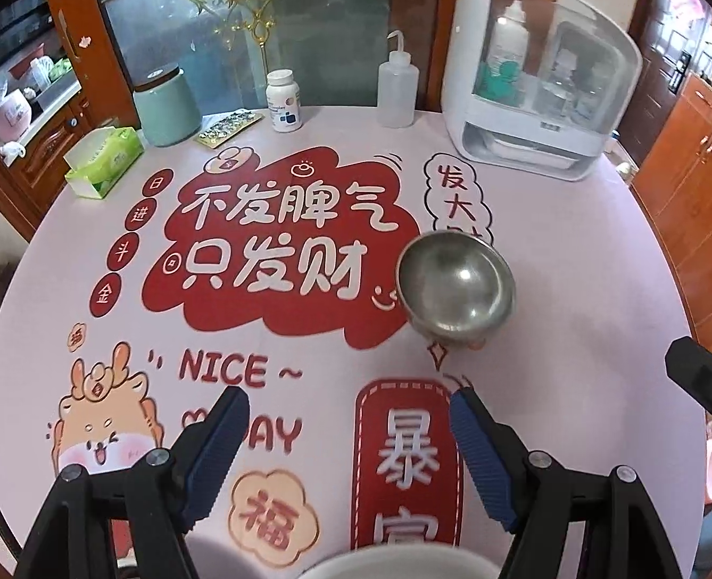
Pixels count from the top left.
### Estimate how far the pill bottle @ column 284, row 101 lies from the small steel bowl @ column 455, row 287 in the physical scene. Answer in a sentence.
Taking depth into account, the small steel bowl @ column 455, row 287 and the pill bottle @ column 284, row 101 are 37.1 centimeters apart.

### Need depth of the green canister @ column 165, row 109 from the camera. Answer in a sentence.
The depth of the green canister @ column 165, row 109 is 42.5 centimeters.

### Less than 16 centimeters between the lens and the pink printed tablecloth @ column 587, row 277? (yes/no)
no

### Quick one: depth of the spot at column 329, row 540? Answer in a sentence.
The distance between the lens and the spot at column 329, row 540 is 21.3 centimeters.

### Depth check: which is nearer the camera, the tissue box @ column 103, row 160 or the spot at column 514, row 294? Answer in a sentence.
Measured from the camera, the closer of the tissue box @ column 103, row 160 and the spot at column 514, row 294 is the spot at column 514, row 294.

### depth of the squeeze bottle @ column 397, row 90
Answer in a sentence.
Looking through the camera, the squeeze bottle @ column 397, row 90 is about 43.0 centimeters away.

